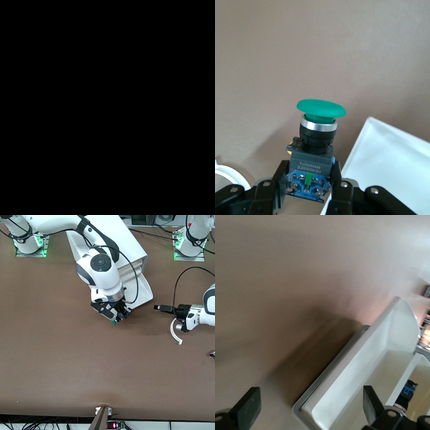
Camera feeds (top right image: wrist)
From the camera's point of view, which is nearer: the button at pixel column 315, row 148 or pixel column 377, row 84? button at pixel column 315, row 148
Distance of pixel column 338, row 173 from camera < 30 cm? True or false? true
Looking at this photo, what's the depth of pixel column 340, row 127 (cm)? Just the number. 32.0
Camera distance of pixel column 377, row 155 (cm)? Just the number. 23.2
Please tell me the depth of pixel column 216, row 85 as seen from the camera. Measure in cm. Just the number. 38.1
Not the pixel distance, the real one: how far is the button at pixel column 315, row 148 from pixel column 356, row 62 (cm)? Just the number. 20.0
How far back from the lens is pixel column 356, row 62 (cm)? Just the number. 29.2
